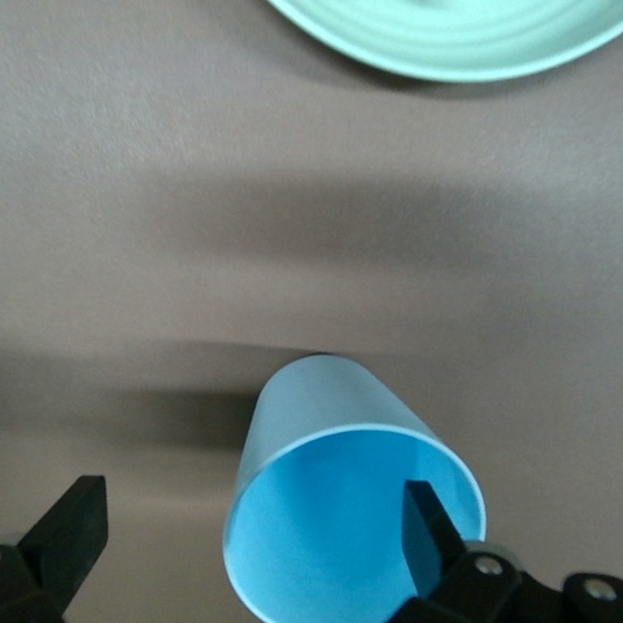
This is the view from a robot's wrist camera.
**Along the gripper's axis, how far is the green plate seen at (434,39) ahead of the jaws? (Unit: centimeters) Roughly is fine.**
3 cm

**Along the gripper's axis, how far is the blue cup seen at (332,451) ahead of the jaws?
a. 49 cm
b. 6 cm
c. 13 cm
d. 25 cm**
b

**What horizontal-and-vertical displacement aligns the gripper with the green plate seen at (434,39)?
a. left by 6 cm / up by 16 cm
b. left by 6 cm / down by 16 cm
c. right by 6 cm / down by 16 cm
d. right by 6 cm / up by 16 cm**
d

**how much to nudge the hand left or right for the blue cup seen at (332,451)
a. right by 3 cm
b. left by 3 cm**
a

